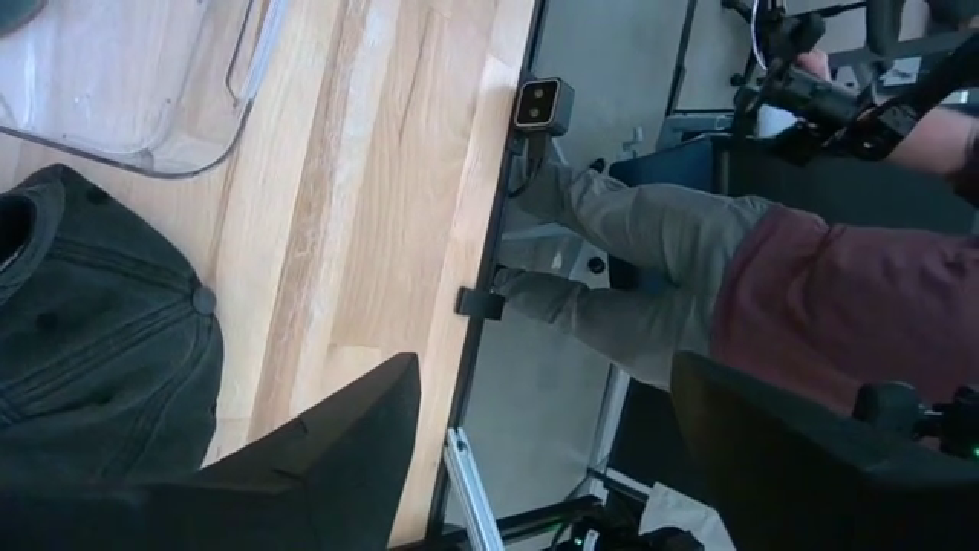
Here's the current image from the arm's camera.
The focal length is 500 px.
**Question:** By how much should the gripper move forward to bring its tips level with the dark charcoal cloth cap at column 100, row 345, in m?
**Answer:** about 0.14 meters

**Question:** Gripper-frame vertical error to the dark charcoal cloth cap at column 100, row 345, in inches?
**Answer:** 3 inches down

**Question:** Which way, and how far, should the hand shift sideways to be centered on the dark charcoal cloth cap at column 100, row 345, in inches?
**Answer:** 9 inches to the left

